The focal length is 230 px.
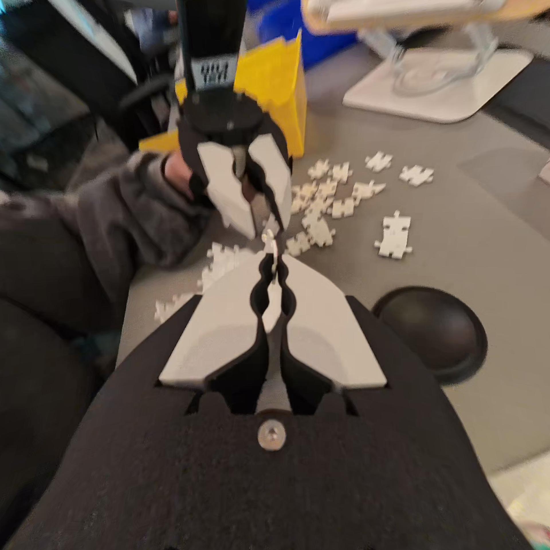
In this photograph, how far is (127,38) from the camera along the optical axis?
138.5 centimetres

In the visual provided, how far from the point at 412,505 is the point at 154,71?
2052 mm

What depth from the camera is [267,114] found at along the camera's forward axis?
0.22 meters

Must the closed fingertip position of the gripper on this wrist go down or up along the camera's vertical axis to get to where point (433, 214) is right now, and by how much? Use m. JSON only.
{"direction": "up", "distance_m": 0.060}

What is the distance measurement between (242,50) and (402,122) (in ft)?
2.38

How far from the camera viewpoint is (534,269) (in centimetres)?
20.7

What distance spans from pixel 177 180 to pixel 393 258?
0.27 meters

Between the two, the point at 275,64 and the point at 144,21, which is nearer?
the point at 275,64

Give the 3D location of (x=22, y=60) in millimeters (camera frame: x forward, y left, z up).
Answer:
(2912, 3183, 2713)

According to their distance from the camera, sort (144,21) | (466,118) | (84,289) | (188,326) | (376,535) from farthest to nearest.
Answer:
(144,21) → (84,289) → (466,118) → (188,326) → (376,535)

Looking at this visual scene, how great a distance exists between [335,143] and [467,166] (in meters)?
0.19

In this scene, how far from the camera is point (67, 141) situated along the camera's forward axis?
311.3 centimetres

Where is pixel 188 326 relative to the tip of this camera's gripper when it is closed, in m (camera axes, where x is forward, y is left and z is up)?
(-0.064, 0.029, -0.028)

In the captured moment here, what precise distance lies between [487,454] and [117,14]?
214.4cm

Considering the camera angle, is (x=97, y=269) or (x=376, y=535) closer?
(x=376, y=535)

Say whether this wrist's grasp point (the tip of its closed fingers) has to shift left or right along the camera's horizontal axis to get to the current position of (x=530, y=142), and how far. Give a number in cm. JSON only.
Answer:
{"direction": "right", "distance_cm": 29.8}

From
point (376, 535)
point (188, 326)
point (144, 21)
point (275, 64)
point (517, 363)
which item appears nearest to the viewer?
point (376, 535)

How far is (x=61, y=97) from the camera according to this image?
10.094ft

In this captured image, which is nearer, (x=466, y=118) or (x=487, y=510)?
(x=487, y=510)

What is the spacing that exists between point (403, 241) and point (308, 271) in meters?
0.20

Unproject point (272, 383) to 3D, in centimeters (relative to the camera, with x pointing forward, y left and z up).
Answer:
(23.4, 0.2, -11.0)

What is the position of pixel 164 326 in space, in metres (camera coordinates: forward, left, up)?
(0.079, 0.038, -0.018)

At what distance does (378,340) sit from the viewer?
2.98 inches

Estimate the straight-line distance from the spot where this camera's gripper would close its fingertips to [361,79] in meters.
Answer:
0.52

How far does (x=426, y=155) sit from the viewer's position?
1.019 ft

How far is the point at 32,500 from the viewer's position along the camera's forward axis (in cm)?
25.5

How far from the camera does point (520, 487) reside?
0.15 meters
